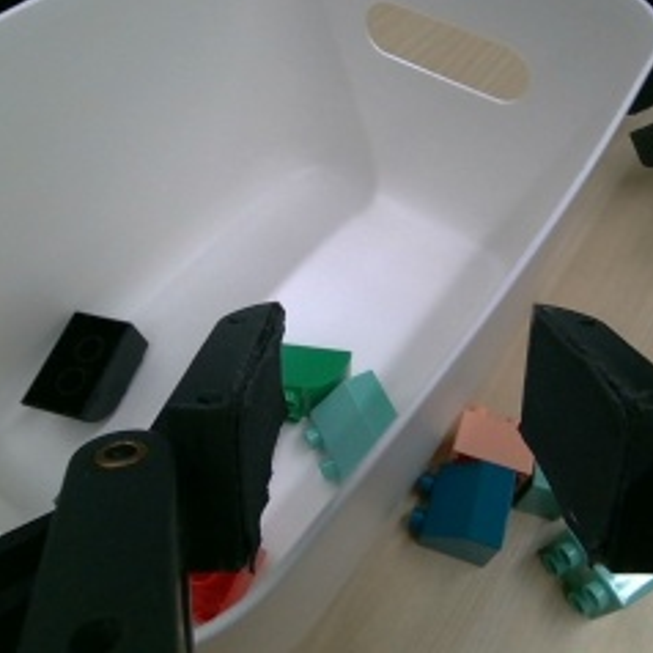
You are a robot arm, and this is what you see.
The real-world width of the black brick @ (83, 366) is close to 4 centimetres.
Between the blue brick @ (470, 503) and the green brick @ (314, 369), the distance is 8 centimetres.
The distance from the camera to the orange brick @ (489, 437) is 24 centimetres.
